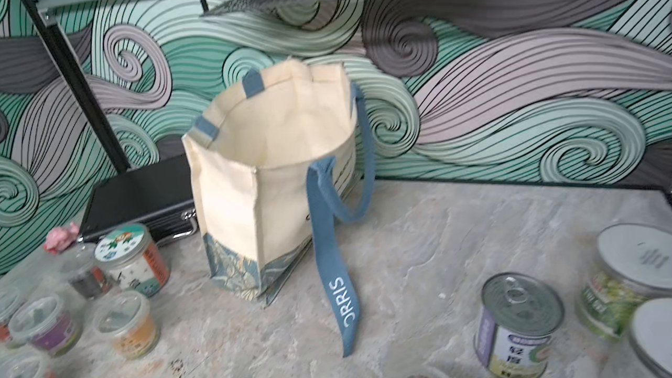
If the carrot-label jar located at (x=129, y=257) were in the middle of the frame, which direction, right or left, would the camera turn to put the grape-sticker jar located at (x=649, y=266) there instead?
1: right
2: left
1
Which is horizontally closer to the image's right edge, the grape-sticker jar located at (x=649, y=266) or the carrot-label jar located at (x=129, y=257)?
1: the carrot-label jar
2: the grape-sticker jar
2
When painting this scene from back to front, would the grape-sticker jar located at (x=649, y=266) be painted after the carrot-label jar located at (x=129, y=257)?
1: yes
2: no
1
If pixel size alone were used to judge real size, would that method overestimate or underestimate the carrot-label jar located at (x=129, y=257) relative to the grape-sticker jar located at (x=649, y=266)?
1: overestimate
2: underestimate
2
